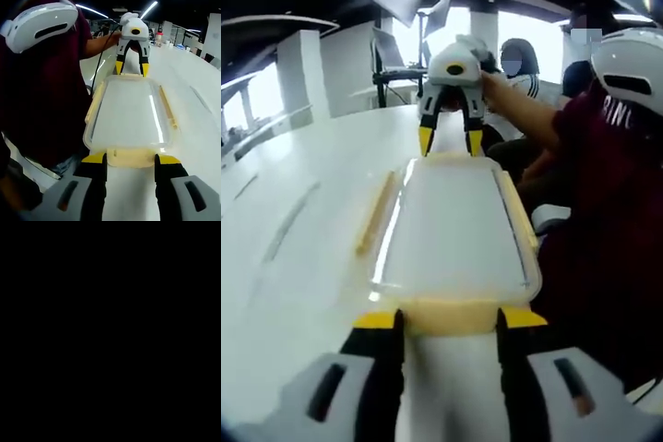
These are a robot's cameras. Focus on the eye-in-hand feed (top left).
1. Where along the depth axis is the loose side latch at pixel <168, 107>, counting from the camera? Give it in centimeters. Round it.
17 centimeters.
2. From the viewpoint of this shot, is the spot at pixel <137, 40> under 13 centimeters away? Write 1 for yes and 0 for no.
0
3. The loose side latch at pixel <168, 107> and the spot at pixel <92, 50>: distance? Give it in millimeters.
360 millimeters.
